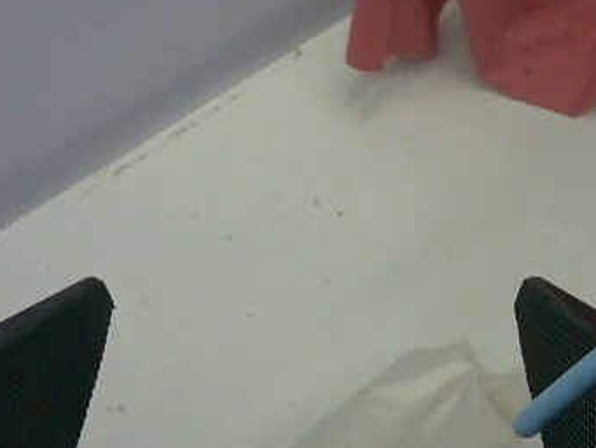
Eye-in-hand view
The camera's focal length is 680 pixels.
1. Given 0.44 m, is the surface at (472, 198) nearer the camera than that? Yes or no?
no
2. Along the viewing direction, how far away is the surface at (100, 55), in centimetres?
67.5 cm
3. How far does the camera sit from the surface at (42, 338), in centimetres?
12.2 cm
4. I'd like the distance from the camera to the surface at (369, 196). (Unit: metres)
0.665 m
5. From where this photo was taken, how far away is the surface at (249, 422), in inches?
22.7 in
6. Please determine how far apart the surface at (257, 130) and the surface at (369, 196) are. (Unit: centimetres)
14.8 cm
